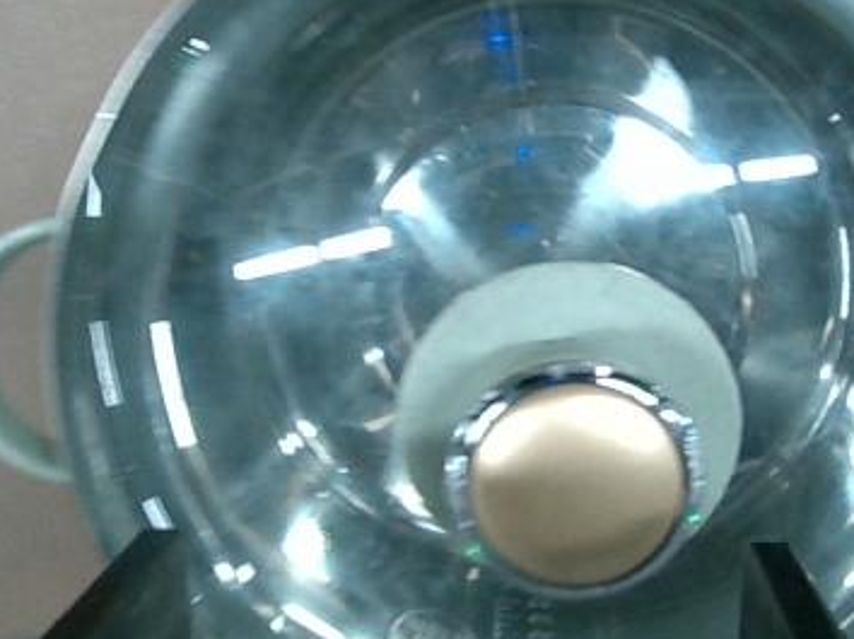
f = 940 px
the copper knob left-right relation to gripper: right
